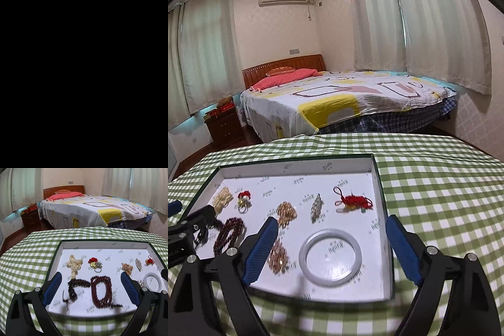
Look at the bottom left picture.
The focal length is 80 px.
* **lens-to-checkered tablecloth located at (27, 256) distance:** 0.25 m
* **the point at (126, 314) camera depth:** 0.11 m
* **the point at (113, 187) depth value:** 1.28 m
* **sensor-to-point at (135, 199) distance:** 1.08 m
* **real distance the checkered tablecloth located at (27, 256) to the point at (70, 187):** 2.53 m
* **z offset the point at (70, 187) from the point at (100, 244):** 1.56 m
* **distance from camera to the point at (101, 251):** 0.25 m
